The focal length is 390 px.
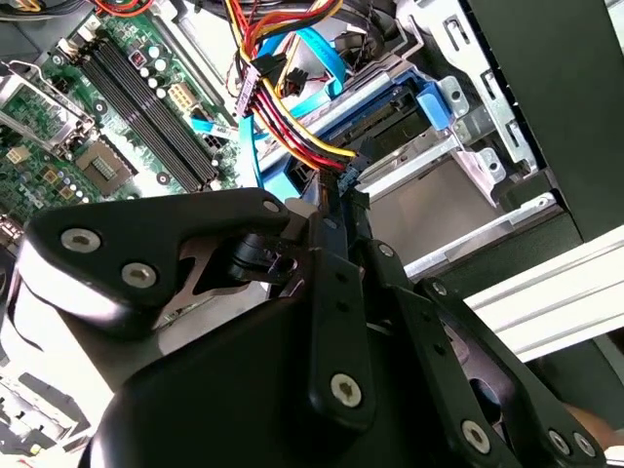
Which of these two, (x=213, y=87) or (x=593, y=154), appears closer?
(x=593, y=154)

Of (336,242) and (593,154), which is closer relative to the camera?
(336,242)

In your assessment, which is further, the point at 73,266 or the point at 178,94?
the point at 178,94

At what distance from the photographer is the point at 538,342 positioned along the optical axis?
0.41 m

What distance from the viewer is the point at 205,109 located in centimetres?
31.2

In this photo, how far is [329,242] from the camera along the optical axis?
11.1 cm

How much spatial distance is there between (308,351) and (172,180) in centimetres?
31.1

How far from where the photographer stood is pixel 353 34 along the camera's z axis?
0.27 m

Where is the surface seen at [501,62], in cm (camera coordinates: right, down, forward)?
(6.9, -6.1, 13.7)

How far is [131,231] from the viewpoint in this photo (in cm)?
7.8

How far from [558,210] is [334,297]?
12.9cm

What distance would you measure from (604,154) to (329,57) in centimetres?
13.2

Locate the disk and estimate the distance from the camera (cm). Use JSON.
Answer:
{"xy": [395, 132], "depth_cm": 17.1}

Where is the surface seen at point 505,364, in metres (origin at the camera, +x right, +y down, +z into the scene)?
(0.049, 0.034, 0.097)

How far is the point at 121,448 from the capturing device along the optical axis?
5.0cm

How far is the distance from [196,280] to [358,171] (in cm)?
8.2

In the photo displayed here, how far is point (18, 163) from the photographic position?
1.142 feet

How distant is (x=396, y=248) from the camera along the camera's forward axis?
257mm
